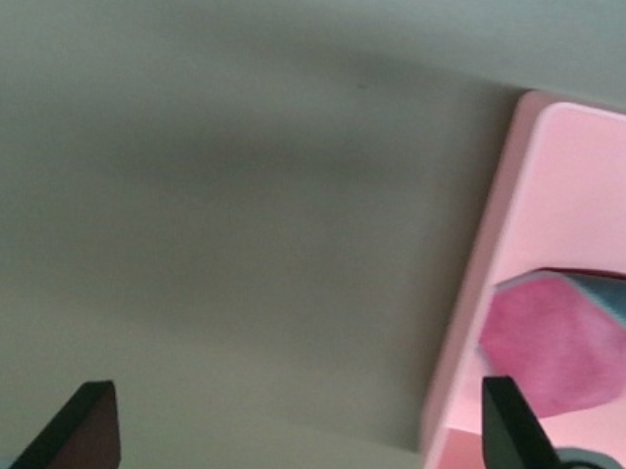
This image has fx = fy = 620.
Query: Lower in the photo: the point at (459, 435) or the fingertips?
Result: The point at (459, 435).
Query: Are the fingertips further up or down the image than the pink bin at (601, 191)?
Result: Down.
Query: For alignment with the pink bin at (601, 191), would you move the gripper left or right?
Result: Right.
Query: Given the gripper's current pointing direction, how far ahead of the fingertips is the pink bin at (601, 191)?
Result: 30.4cm.
